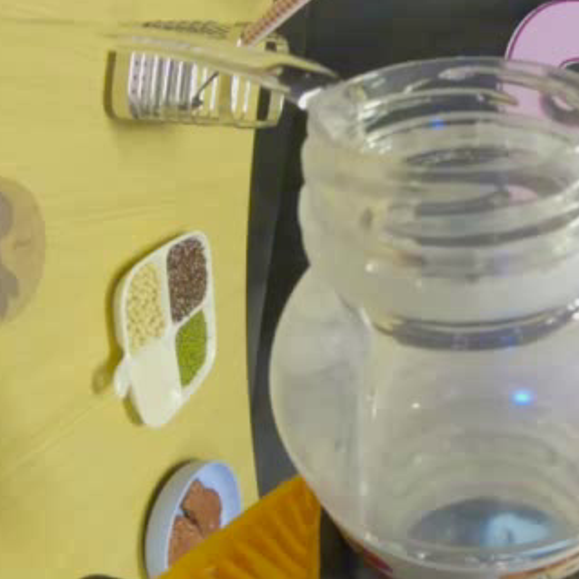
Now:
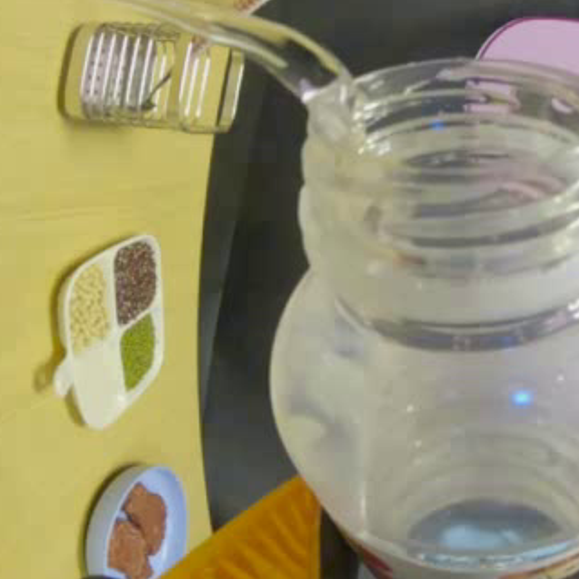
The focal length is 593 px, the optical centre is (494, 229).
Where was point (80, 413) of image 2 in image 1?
[138, 412]
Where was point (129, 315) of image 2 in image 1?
[182, 312]
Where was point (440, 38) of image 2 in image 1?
[474, 24]
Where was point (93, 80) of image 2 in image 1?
[139, 80]
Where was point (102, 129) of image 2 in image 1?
[150, 128]
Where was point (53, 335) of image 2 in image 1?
[110, 336]
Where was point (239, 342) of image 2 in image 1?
hidden
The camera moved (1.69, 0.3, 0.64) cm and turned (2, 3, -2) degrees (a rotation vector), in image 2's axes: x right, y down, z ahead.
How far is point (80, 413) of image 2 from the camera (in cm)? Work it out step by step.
Match in image 1: (138, 412)
Lens distortion: too large to triangulate
Depth ≈ 34.0 cm
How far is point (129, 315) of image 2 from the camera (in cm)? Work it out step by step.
Match in image 1: (182, 312)
Lens distortion: too large to triangulate
Depth ≈ 41.3 cm
